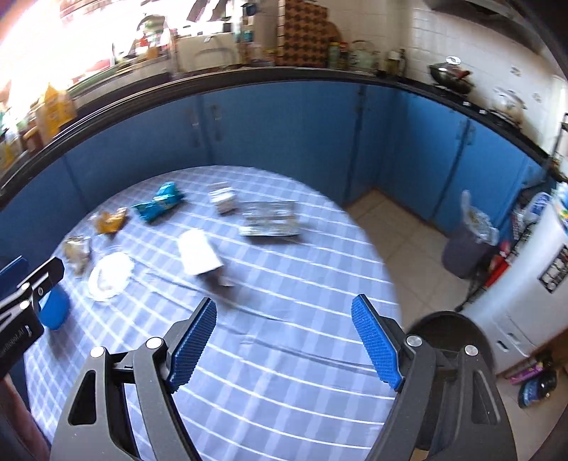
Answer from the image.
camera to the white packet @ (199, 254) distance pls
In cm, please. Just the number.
21.6
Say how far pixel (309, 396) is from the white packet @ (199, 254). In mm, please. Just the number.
174
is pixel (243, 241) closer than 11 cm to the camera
no
